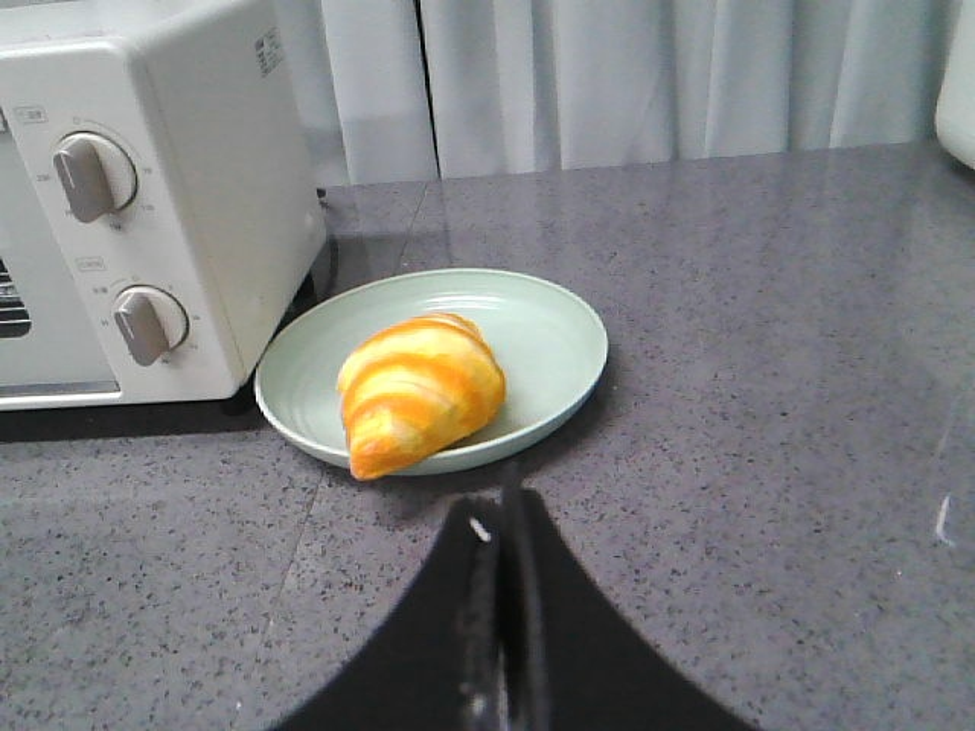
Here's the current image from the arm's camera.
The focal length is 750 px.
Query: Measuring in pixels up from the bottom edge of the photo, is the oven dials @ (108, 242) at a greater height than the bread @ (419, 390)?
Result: yes
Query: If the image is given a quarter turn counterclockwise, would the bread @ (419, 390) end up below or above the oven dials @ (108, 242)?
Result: above
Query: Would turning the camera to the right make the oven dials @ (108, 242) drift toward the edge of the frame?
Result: yes
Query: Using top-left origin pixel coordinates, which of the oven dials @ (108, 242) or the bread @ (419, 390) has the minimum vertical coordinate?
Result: the oven dials
